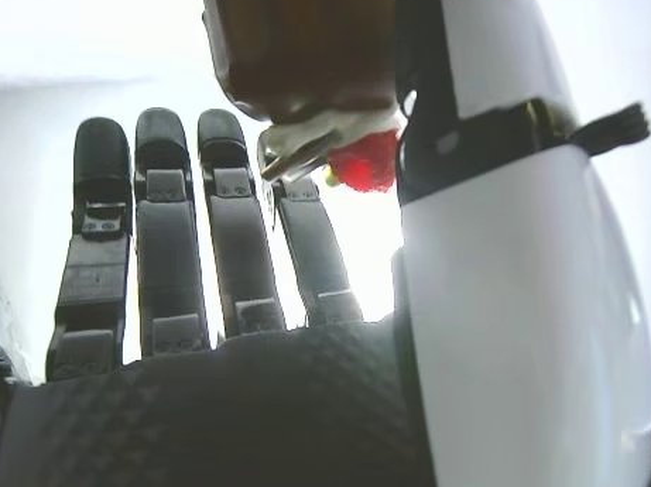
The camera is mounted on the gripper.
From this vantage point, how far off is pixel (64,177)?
28.2 centimeters.

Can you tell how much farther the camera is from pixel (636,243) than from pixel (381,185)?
3.6 centimeters.

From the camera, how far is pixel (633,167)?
15.1 centimeters.

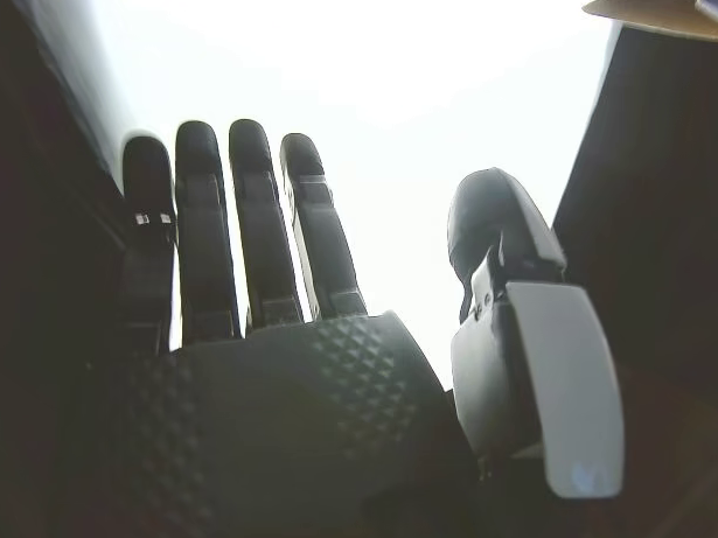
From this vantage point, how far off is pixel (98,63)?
24.3 centimeters.

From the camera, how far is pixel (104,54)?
24.2 centimeters.

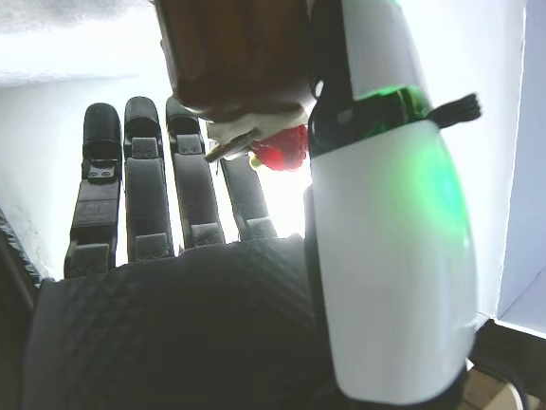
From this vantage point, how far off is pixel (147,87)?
26.7 centimeters.

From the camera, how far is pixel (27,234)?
26.0 centimeters.

